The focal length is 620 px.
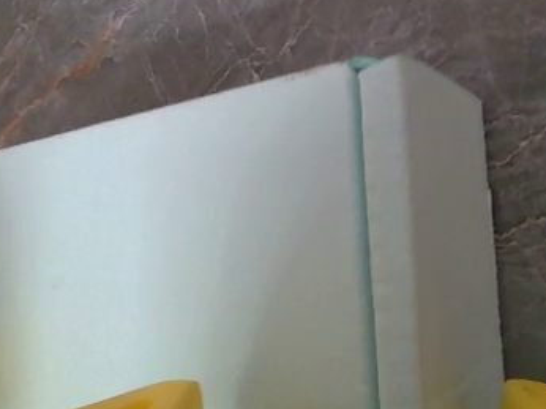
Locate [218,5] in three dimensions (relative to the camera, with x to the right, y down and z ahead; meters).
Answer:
(-0.015, -0.054, 0.168)

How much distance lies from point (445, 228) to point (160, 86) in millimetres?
112

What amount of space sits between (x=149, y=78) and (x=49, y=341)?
8.2cm

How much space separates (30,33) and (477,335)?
19.3 centimetres

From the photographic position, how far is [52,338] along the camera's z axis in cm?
13.7

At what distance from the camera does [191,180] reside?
0.363 feet

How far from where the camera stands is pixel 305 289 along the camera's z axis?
0.095 meters

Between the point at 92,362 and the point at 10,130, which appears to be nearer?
the point at 92,362

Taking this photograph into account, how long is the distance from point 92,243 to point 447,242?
0.235 ft

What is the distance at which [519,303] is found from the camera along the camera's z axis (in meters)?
0.113

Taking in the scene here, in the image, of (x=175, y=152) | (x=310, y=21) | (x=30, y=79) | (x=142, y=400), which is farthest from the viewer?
(x=30, y=79)

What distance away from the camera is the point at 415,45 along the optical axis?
129 millimetres

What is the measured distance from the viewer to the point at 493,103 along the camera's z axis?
4.63 inches

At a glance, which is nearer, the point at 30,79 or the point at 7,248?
the point at 7,248

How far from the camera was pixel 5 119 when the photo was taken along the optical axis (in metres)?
0.236

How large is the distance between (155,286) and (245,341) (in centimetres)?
2.3

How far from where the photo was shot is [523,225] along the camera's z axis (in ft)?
0.372

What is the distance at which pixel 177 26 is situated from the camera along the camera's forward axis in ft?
0.585

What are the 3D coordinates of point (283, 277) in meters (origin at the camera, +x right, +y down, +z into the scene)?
(0.002, 0.011, 0.097)

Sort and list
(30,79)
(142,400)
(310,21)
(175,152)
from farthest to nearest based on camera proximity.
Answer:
(30,79) > (310,21) > (175,152) > (142,400)

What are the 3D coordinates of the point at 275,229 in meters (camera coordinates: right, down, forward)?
(0.001, 0.004, 0.099)

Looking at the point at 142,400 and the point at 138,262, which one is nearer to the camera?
the point at 142,400
